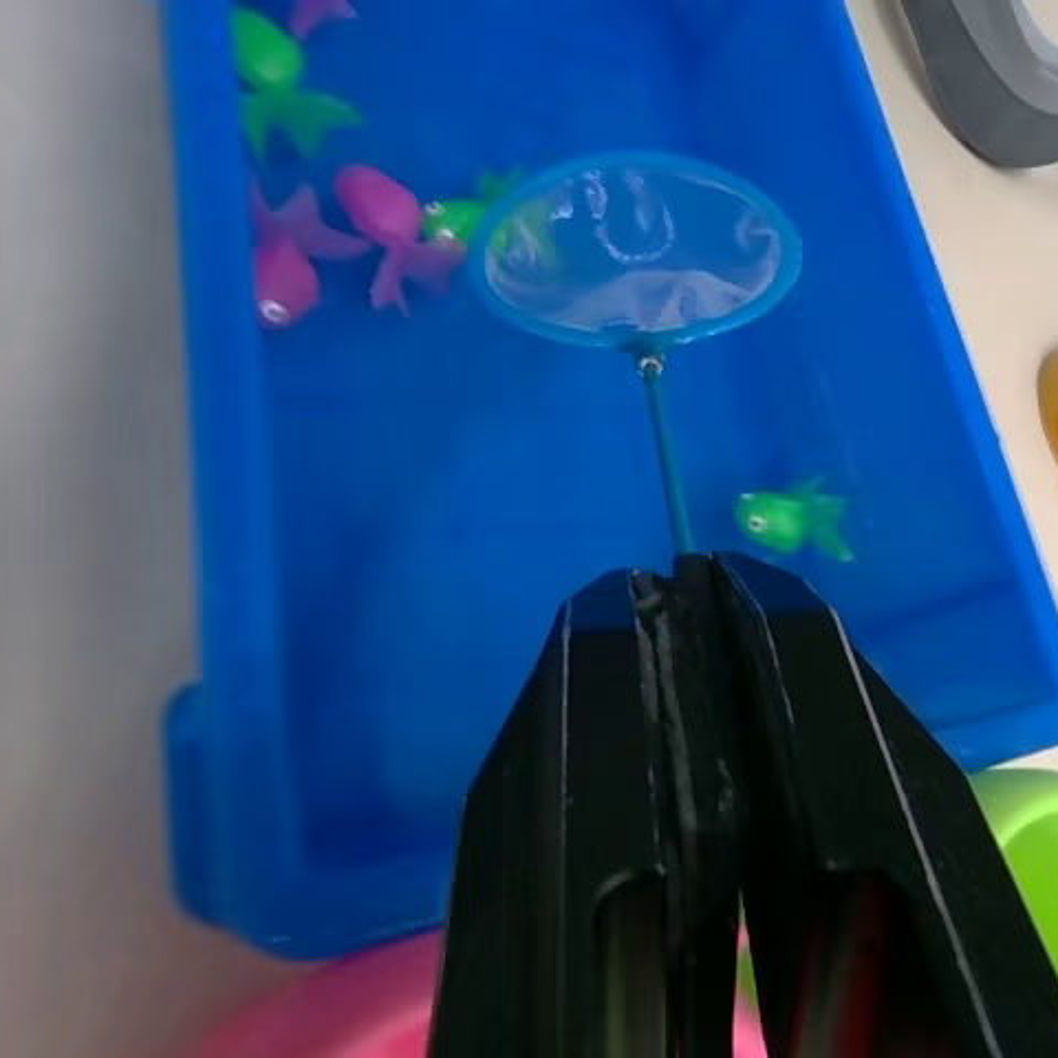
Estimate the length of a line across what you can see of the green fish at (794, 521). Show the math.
Actual span ~ 3.0 cm
Opposite edges: (739, 521), (840, 521)
Span in the image = 840 - 739 = 101 px
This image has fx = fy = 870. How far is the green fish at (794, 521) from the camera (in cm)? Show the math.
Depth = focal length * actual span / span in the image = 870 * 3.0 / 101 = 25.8 cm
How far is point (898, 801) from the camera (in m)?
0.060
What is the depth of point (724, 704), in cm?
7.2
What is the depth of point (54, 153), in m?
0.196
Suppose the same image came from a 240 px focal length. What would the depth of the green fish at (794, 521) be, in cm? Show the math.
Depth = focal length * actual span / span in the image = 240 * 3.0 / 101 = 7.1 cm
